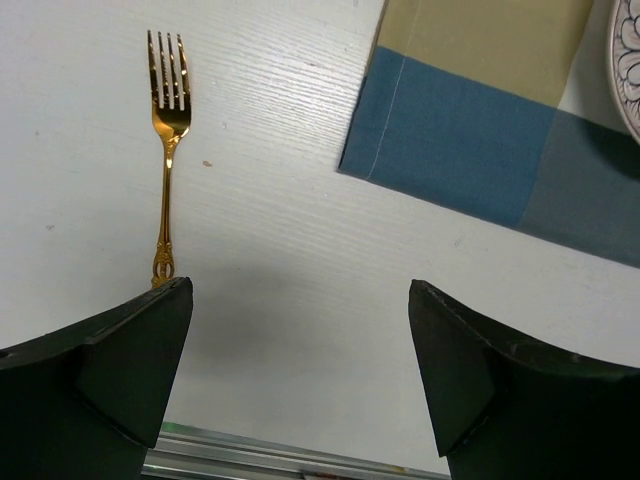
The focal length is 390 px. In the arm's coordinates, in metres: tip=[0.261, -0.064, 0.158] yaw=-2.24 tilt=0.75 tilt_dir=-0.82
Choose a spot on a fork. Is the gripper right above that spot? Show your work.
Fork: at (167, 150)
Spot straight below the gripper: (279, 237)
Offset right in the picture ≈ -0.077 m
Offset up in the picture ≈ 0.062 m
Picture right, in the arm's axes = (cos(yaw), sin(yaw)) = (cos(-2.24), sin(-2.24)) = (-0.620, -0.784)
Picture up, in the arm's axes = (-sin(yaw), cos(yaw)) = (0.784, -0.620)
Move = offset right × picture right + offset up × picture up = -0.077 × (-0.620, -0.784) + 0.062 × (0.784, -0.620) = (0.096, 0.022) m
New position = tip + move = (0.261, -0.064) + (0.096, 0.022) = (0.357, -0.042) m
Length of the move = √(0.096² + 0.022²) = 0.098 m
Lined up (within 0.02 m)? 0.098 ≥ 0.02, so no
